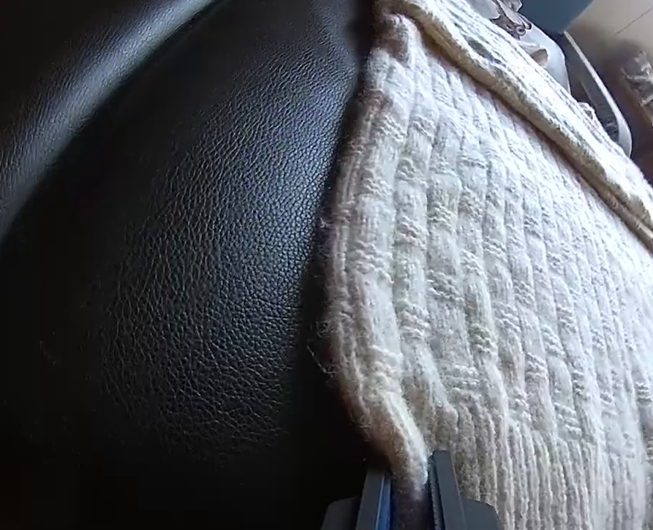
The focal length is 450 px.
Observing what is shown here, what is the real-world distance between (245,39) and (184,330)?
15.2 cm

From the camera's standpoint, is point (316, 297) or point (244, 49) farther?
point (244, 49)

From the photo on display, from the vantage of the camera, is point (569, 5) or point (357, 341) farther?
point (569, 5)

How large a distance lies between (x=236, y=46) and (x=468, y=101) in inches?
5.72

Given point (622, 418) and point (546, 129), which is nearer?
point (622, 418)

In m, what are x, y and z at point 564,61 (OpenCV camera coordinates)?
(0.564, -0.548, 0.949)

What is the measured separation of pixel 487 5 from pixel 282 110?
35.69 inches

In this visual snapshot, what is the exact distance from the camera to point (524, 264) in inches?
7.35

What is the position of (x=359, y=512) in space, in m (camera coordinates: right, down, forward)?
(0.005, 0.050, 0.082)

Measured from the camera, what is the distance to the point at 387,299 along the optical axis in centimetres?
13.3

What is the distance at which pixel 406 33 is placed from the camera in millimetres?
235

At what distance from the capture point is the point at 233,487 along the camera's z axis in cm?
9.4

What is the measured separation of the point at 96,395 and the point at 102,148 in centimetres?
7.9

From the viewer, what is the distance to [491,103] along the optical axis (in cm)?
28.8

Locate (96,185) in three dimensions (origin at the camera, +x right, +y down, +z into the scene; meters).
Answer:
(-0.069, -0.026, 0.121)

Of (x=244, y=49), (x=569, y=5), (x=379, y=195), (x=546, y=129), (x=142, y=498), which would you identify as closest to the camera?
(x=142, y=498)

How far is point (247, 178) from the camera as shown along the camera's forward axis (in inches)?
5.69

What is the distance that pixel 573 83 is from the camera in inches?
37.37

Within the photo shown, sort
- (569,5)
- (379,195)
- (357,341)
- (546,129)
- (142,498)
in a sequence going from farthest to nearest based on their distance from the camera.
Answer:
(569,5) > (546,129) > (379,195) > (357,341) > (142,498)

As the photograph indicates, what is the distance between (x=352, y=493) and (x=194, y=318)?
0.060 metres

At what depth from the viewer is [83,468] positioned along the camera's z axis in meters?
0.082

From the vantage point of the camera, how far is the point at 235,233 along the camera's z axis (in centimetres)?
13.1

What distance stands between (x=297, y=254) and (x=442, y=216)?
2.51 inches
